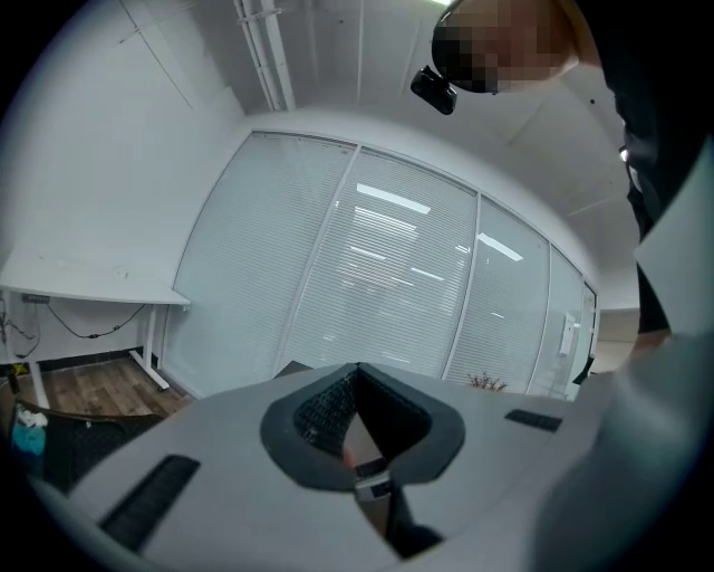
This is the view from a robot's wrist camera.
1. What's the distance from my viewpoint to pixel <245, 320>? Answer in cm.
97.8 cm
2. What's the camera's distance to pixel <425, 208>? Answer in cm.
111.3 cm
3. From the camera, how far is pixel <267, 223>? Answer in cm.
104.4 cm
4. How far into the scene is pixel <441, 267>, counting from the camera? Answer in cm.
106.9 cm
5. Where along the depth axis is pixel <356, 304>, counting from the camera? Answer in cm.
101.5 cm
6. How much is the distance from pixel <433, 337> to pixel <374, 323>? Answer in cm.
40.9 cm
